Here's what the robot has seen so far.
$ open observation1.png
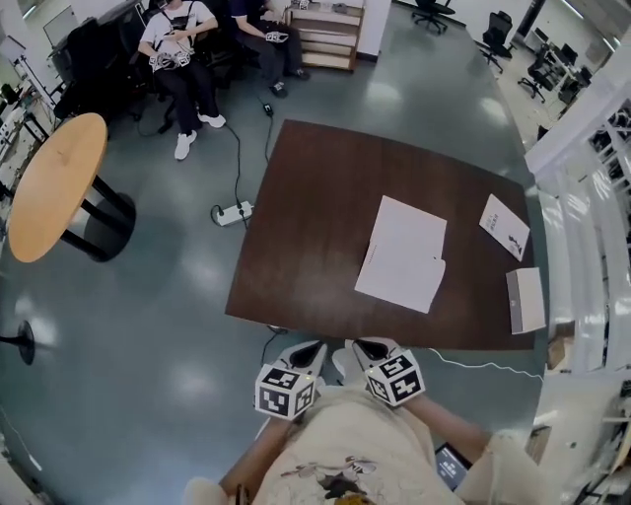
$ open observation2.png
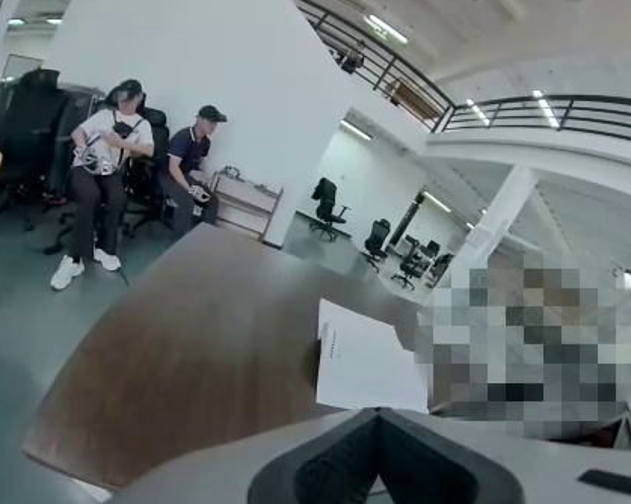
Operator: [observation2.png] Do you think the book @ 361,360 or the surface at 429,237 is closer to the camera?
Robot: the book @ 361,360
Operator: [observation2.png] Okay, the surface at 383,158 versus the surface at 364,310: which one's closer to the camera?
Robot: the surface at 364,310
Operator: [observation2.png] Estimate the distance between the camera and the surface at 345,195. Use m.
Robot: 5.75 meters
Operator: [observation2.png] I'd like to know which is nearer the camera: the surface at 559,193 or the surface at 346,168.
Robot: the surface at 559,193
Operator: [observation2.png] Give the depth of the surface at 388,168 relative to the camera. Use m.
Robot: 5.64 meters
